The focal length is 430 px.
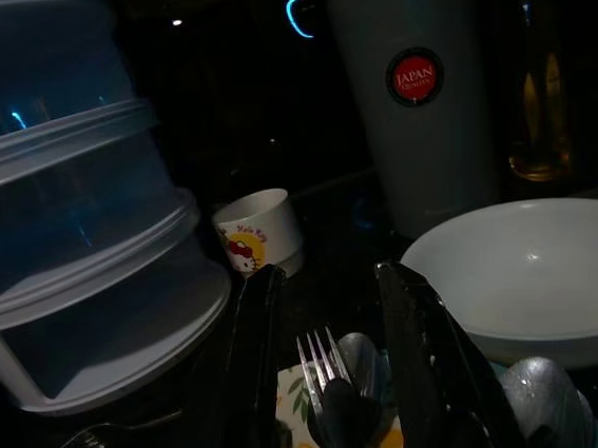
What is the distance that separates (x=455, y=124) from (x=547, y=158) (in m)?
0.158

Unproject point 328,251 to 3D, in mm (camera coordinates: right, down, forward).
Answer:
(34, 30, 477)

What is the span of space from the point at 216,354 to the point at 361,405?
0.148 meters

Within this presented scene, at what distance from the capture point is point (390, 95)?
0.377 meters

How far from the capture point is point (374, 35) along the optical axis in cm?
35.8

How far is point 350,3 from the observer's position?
0.359 meters

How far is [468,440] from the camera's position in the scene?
63 millimetres

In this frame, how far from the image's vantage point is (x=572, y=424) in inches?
6.47

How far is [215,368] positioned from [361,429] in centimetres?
14.6

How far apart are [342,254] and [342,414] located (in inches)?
10.92

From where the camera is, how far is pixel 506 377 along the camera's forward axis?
0.616ft

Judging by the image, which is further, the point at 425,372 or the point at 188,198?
the point at 188,198

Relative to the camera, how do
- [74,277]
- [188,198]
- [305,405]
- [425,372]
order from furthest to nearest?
[188,198], [74,277], [305,405], [425,372]

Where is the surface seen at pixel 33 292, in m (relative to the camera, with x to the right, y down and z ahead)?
(-0.191, 0.049, 0.305)

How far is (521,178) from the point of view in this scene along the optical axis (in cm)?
48.4

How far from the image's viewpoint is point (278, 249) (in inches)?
17.11
